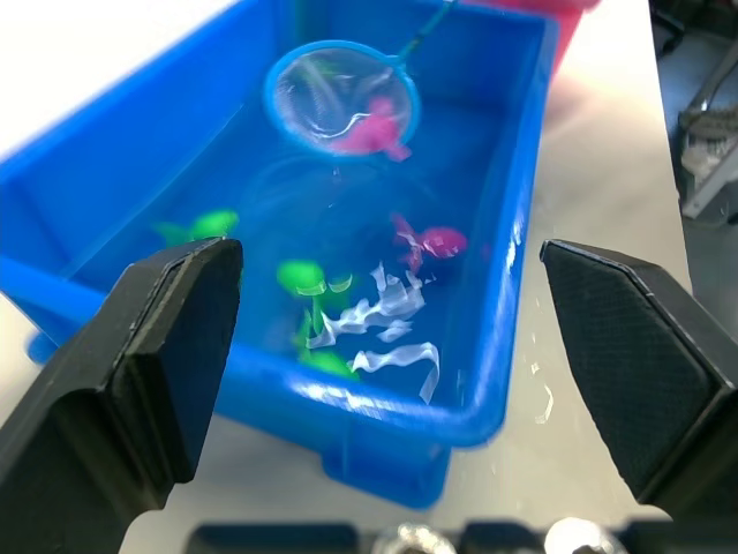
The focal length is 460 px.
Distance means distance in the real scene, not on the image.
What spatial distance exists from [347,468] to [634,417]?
0.117 metres

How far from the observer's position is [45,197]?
171 mm

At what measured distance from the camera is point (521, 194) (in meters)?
0.172

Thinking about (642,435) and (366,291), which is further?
(366,291)

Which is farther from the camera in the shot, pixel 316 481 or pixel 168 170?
pixel 168 170

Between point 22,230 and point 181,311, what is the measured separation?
0.145 meters

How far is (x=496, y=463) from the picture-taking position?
17.5 centimetres

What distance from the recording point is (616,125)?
352 mm

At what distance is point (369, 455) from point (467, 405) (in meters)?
0.051

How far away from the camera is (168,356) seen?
0.060m

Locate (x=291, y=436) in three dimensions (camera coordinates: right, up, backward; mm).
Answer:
(-28, -58, -168)

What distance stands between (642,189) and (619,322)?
28.4cm

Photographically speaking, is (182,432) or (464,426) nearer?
(182,432)

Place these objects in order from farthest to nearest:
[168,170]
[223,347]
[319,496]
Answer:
[168,170] > [319,496] > [223,347]

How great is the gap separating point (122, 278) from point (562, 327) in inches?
3.20

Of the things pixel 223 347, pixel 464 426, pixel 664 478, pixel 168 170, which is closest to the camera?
pixel 664 478

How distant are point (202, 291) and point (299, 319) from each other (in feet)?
0.403

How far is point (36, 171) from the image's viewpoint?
165mm

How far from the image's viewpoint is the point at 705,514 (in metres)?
0.060

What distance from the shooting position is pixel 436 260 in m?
0.222

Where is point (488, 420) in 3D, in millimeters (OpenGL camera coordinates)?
(31, -37, -118)

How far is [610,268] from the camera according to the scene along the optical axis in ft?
0.247

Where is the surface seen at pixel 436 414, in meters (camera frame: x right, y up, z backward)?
(0.018, -0.035, -0.118)
